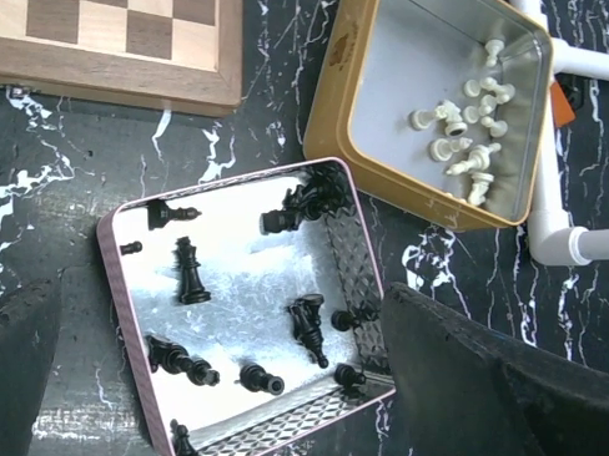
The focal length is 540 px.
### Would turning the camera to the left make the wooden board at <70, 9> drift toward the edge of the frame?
no

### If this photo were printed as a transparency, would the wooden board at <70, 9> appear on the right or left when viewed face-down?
right

